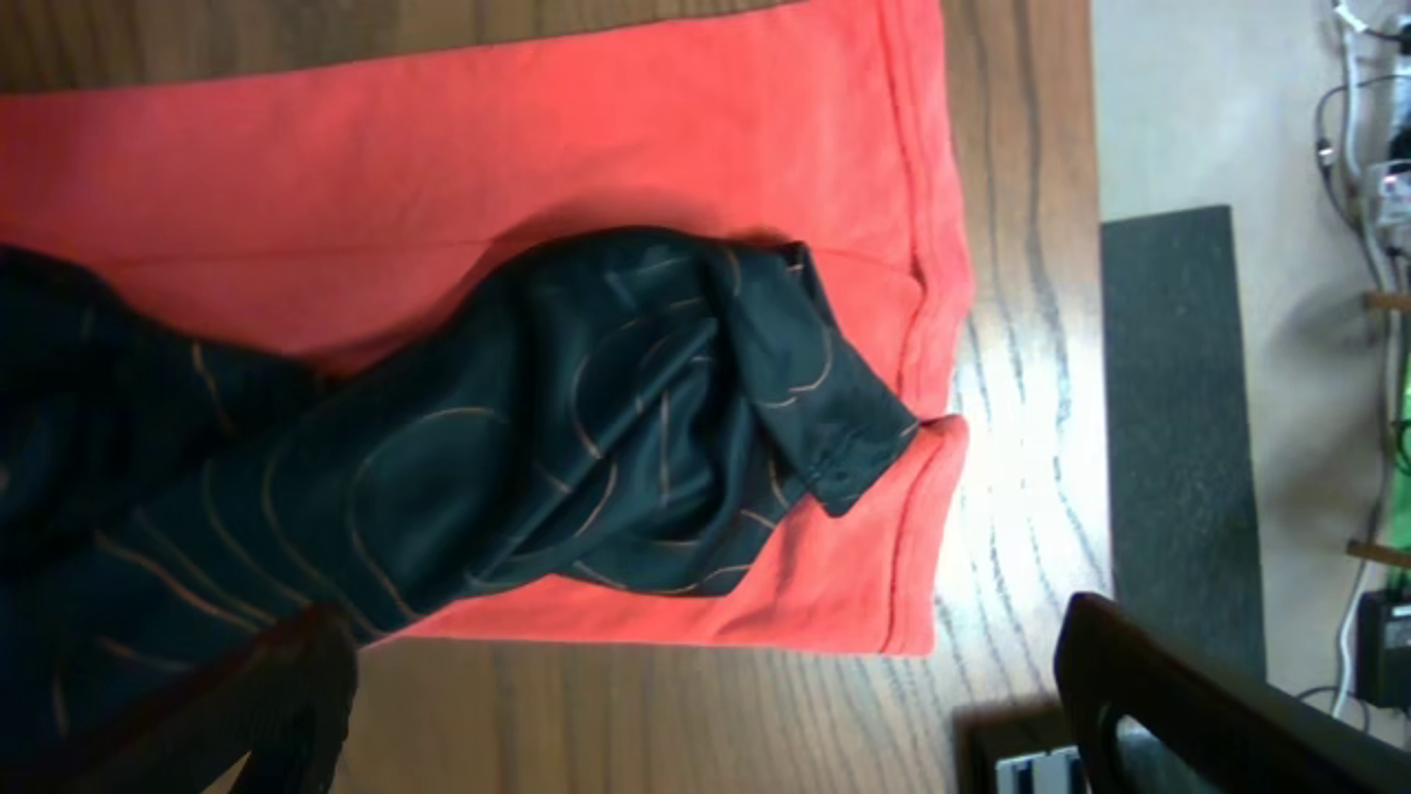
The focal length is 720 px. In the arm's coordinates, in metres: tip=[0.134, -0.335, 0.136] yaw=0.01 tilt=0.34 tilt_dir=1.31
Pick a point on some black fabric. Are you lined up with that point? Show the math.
Black fabric: pixel (589, 440)
Where the gripper would land: (662, 466)
Error right in the image ≈ -0.022 m
Error up in the image ≈ 0.009 m
Image right, in the arm's axes = (cos(yaw), sin(yaw)) = (cos(0.01), sin(0.01)) = (1.000, 0.010)
Image up, in the arm's axes = (-sin(yaw), cos(yaw)) = (-0.010, 1.000)
Move = error right · image right + error up · image up = -0.022 · (1.000, 0.010) + 0.009 · (-0.010, 1.000) = (-0.022, 0.009) m
Goal = tip + move = (0.134, -0.335) + (-0.022, 0.009) = (0.112, -0.326) m
Length of the move = √((-0.022)² + 0.009²) = 0.024 m
Lined up (within 0.02 m)? 0.024 ≥ 0.02, so no
